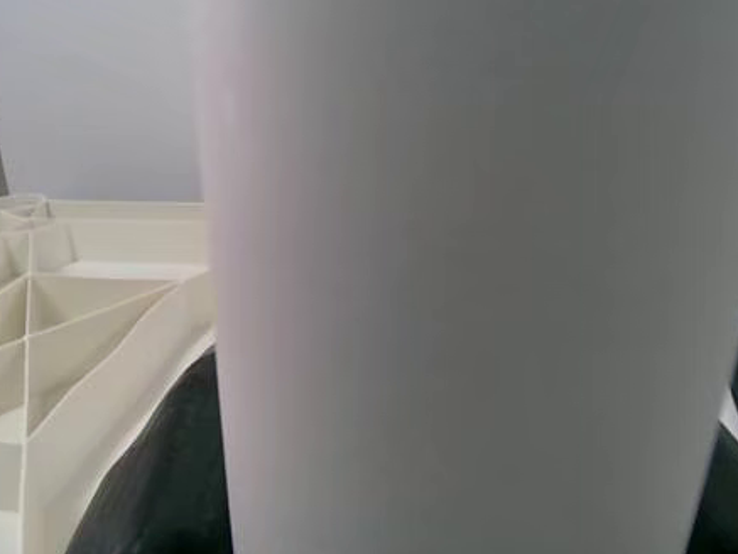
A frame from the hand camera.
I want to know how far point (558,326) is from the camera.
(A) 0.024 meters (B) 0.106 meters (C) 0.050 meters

C

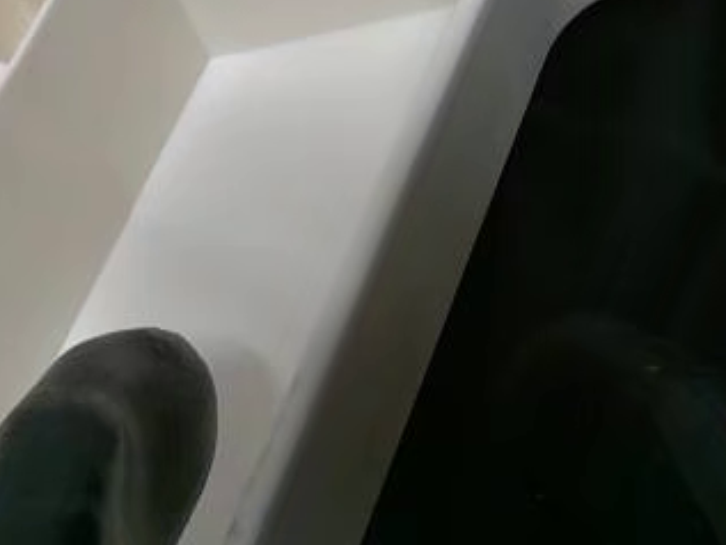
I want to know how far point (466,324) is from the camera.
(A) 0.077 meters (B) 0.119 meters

B

